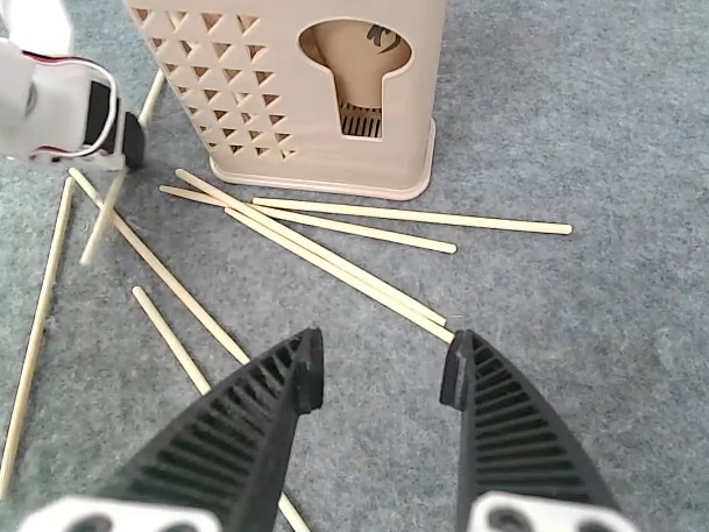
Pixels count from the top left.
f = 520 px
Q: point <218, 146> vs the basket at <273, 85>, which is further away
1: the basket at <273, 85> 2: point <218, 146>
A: 2
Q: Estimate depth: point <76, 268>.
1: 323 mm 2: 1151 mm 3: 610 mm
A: 1
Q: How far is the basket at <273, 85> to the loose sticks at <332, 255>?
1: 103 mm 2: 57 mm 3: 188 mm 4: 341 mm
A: 1
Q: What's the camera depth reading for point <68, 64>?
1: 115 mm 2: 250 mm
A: 2
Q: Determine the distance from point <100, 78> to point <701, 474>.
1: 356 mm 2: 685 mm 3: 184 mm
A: 1
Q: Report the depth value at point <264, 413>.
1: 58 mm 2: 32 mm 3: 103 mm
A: 3
